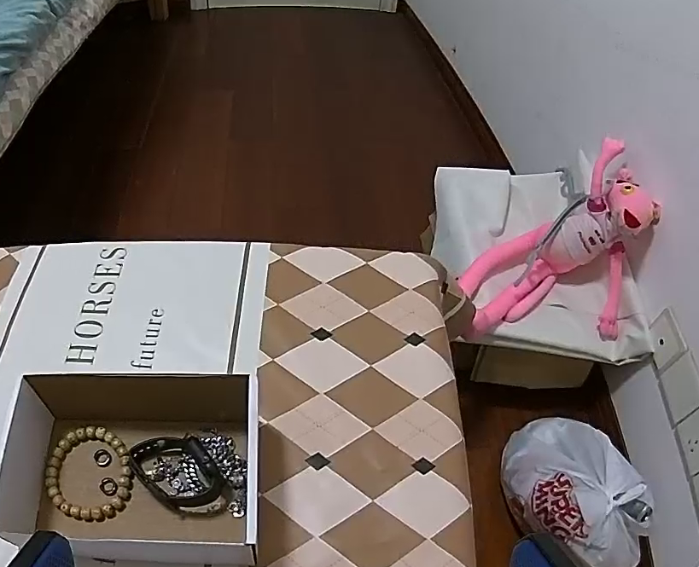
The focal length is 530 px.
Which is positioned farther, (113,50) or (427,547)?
(113,50)

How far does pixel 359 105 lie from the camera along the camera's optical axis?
64.63 inches

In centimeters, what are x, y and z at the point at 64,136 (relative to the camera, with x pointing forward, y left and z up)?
(141.1, 84.7, 49.1)

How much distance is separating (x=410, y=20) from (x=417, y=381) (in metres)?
2.172

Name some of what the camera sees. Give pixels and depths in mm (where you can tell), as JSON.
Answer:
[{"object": "wooden bead bracelet", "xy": [61, 458]}, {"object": "checkered cloth", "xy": [364, 419], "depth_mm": 415}, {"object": "pink plush toy", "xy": [558, 251], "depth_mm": 875}, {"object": "shallow cardboard box", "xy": [12, 455], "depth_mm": 296}, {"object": "tied plastic bag", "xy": [576, 496], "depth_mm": 642}]

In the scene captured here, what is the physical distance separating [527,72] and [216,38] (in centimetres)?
128.7

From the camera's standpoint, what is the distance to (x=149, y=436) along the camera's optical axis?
0.380m

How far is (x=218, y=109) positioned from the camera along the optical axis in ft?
5.071

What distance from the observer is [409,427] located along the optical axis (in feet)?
1.363

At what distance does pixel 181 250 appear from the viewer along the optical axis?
516mm

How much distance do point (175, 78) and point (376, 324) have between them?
5.096 ft

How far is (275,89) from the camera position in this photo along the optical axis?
1656mm

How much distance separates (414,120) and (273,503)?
1.460 meters

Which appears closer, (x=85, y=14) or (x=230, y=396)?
(x=230, y=396)

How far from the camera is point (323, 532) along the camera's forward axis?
13.75 inches

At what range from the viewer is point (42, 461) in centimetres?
34.4

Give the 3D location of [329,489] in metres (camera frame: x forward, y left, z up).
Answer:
(0.373, 0.013, -0.154)
